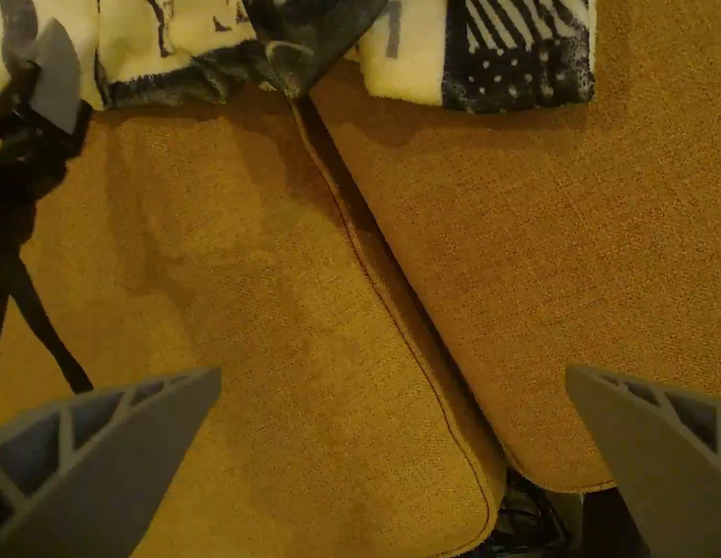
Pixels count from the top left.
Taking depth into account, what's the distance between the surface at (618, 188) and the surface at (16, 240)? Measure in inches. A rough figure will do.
12 inches
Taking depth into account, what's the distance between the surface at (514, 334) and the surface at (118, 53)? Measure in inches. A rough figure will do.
12 inches
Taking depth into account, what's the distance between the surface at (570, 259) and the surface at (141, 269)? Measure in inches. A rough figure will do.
11 inches
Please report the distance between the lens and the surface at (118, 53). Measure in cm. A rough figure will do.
32 centimeters
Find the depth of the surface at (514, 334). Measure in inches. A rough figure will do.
11 inches
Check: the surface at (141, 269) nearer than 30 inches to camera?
yes
